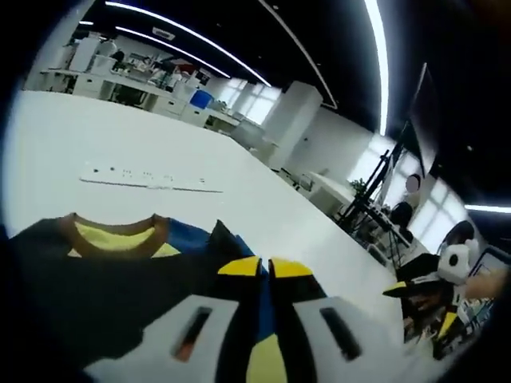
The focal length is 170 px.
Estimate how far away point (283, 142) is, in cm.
431.2
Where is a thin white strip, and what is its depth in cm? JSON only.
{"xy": [224, 73], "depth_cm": 546.9}
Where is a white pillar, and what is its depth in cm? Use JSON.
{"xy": [288, 123], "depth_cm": 419.4}
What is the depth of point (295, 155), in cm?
523.6
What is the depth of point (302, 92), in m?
4.041
